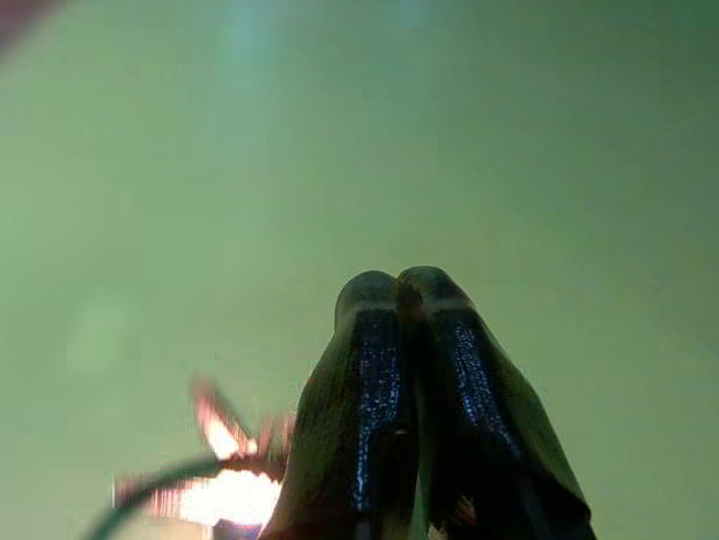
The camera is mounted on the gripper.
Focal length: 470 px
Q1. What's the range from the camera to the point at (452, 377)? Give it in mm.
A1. 61mm

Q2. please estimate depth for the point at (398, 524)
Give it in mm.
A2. 63mm

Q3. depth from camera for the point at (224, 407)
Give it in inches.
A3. 4.9in

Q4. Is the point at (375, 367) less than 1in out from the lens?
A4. No

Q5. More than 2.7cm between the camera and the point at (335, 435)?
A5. Yes

